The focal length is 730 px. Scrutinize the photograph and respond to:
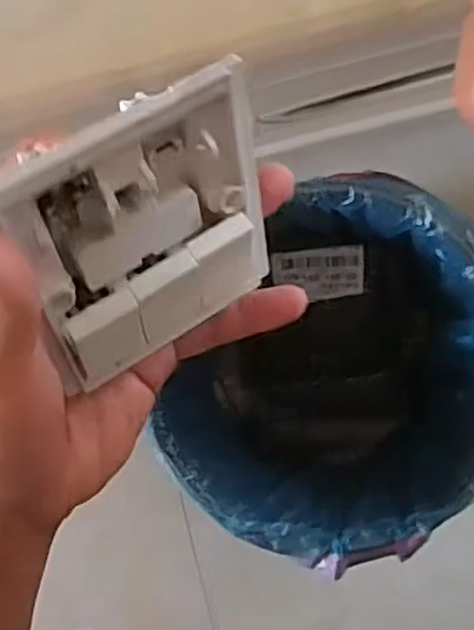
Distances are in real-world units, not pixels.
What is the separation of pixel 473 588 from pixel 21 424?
2.391 feet

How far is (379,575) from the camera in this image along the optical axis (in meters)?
0.806

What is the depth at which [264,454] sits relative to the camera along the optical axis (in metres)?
0.652

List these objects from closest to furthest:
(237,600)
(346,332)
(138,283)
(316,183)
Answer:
(138,283) < (316,183) < (346,332) < (237,600)

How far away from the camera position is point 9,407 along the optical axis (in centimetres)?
19.6

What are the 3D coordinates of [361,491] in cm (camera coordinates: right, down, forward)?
(9.6, 13.6, 55.7)

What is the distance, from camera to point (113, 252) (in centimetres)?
21.4

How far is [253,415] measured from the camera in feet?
2.137

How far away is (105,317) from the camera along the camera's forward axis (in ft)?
0.694

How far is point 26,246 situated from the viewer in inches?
7.42

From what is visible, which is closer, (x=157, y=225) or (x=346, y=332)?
(x=157, y=225)

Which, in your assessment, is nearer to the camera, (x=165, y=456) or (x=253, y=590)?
(x=165, y=456)

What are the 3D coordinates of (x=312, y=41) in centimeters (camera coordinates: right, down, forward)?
(3.1, -11.3, 30.8)

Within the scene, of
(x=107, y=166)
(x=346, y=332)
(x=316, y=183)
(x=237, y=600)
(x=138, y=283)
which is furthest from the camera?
(x=237, y=600)

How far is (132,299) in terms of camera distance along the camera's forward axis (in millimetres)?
214

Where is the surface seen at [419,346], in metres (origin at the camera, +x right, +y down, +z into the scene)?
(0.160, 0.028, 0.642)

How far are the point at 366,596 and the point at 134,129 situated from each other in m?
0.736

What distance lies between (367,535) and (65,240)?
365 mm

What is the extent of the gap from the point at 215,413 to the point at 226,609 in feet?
0.901

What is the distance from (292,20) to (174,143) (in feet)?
0.419

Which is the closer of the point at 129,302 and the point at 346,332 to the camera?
the point at 129,302

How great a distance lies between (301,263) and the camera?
59.9 cm
